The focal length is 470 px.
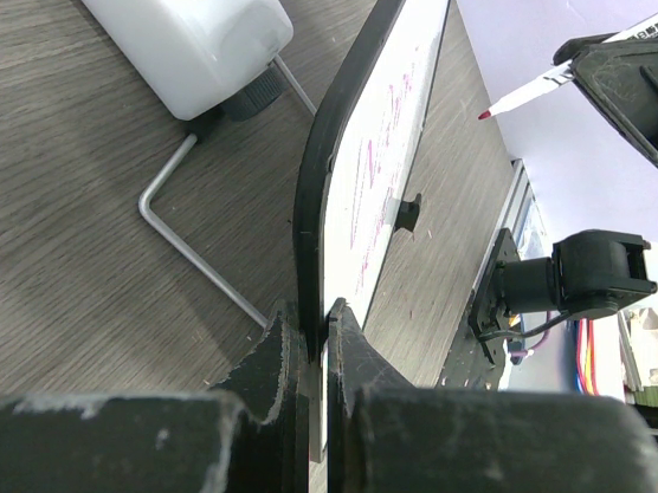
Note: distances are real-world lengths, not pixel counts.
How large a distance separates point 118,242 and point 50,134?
0.05 metres

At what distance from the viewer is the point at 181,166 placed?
23.2 cm

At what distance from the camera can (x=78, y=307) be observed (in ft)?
0.59

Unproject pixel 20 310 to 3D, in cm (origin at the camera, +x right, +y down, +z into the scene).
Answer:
(-11.1, 2.3, 16.4)

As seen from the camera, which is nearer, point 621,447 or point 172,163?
point 621,447

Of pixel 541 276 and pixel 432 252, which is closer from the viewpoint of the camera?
pixel 432 252

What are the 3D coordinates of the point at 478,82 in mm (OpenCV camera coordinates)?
(216, -237, 674)

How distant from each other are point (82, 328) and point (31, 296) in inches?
0.87

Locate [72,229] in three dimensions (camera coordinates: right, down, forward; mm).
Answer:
(-103, -7, 184)

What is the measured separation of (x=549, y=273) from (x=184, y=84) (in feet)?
1.43

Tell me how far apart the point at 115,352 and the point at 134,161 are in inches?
3.38

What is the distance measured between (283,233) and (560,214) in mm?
653

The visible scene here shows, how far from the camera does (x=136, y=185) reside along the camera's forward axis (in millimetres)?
210

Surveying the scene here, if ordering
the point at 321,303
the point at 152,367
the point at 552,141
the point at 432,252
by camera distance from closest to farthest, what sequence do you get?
the point at 321,303, the point at 152,367, the point at 432,252, the point at 552,141

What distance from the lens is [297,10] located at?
339 mm

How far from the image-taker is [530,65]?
0.68 m

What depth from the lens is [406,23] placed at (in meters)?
0.14

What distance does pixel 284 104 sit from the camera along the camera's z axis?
30.7cm

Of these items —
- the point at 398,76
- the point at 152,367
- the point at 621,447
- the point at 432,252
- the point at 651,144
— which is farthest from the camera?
the point at 432,252

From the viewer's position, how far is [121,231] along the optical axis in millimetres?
200

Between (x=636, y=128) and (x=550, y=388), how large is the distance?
1.730ft

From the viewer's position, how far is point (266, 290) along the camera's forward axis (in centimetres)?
26.3
